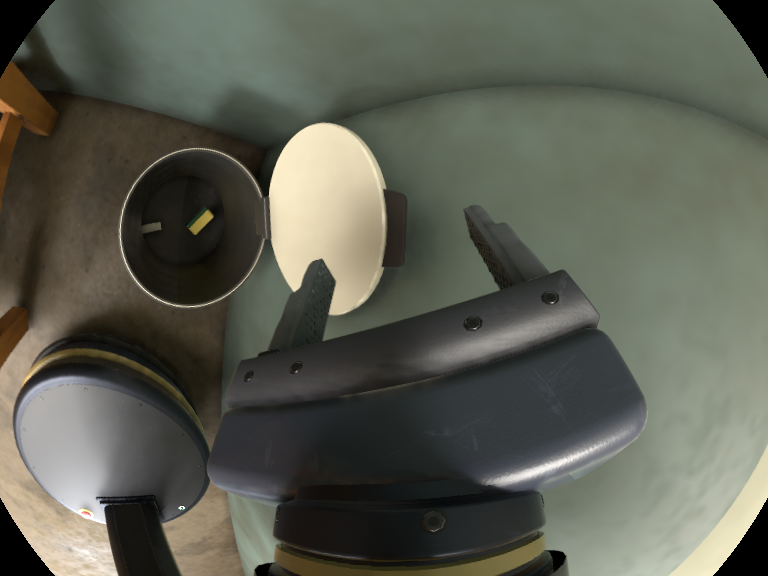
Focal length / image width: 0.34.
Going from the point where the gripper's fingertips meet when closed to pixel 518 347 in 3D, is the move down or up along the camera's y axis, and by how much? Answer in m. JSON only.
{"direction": "down", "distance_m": 0.037}

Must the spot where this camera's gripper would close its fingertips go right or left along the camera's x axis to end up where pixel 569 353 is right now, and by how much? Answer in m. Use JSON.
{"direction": "right", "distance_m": 0.030}

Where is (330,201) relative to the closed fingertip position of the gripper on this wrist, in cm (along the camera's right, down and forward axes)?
(-6.7, -7.3, 12.8)

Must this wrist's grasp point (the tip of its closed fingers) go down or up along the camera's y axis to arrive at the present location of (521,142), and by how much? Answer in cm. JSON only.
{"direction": "up", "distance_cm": 12.0}

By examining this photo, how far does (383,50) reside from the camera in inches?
8.43

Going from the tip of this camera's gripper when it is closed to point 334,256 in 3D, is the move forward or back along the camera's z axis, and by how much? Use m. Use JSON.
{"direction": "forward", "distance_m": 0.147}

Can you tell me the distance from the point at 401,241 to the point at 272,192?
251 millimetres

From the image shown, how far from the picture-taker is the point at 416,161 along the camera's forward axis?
29.4 centimetres

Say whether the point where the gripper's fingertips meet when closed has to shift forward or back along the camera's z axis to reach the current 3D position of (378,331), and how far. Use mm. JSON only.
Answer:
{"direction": "back", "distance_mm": 83}

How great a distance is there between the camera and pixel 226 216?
0.582 m

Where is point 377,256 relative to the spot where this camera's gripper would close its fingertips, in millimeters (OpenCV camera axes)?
(-13, -6, 103)

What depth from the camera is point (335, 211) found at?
28.1cm

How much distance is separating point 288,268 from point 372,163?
0.220 meters

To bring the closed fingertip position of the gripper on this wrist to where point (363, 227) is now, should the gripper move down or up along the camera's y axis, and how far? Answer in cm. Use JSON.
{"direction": "up", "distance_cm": 3.6}

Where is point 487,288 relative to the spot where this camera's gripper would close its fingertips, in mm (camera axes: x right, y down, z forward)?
(87, 25, 73)

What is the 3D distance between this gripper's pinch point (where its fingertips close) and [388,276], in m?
0.150

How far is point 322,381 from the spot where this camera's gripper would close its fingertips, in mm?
105

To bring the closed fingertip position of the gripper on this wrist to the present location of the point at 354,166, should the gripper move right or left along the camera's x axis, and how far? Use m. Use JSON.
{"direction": "left", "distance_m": 0.036}

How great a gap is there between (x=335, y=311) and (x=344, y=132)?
0.212m

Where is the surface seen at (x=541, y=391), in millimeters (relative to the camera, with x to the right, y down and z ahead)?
(29, 19, 40)
